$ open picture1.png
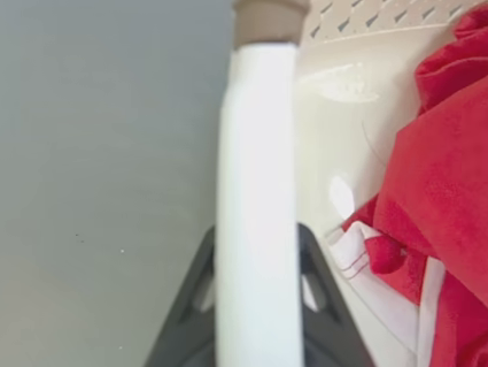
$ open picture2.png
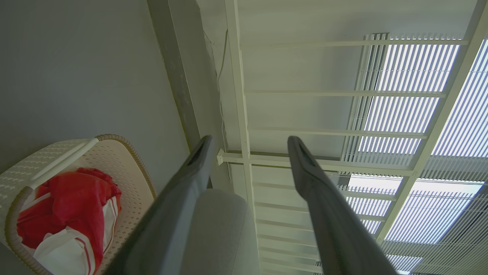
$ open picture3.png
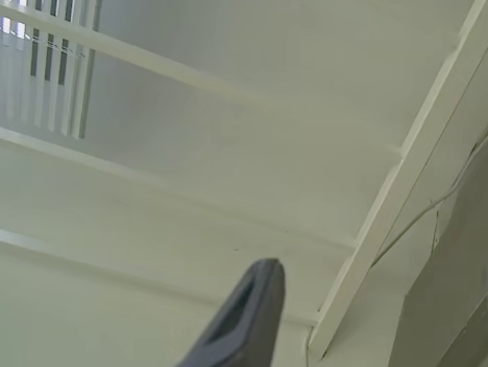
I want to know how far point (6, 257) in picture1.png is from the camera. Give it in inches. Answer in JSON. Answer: {"result_in": 9.2}
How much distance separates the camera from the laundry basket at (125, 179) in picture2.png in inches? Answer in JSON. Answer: {"result_in": 17.7}
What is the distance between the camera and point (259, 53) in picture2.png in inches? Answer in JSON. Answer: {"result_in": 35.0}
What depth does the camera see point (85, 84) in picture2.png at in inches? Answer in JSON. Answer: {"result_in": 16.6}
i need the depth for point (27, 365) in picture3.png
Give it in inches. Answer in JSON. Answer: {"result_in": 37.7}
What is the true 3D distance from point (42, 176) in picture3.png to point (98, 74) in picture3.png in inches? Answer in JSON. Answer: {"result_in": 8.5}
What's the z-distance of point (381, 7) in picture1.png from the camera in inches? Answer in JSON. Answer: {"result_in": 7.5}
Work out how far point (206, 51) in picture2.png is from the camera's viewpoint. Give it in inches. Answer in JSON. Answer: {"result_in": 34.3}
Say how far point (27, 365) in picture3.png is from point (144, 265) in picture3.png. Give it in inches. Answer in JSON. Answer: {"result_in": 9.9}
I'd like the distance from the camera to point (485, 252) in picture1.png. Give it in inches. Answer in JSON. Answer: {"result_in": 6.4}
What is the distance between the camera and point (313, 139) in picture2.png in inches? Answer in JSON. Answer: {"result_in": 39.3}
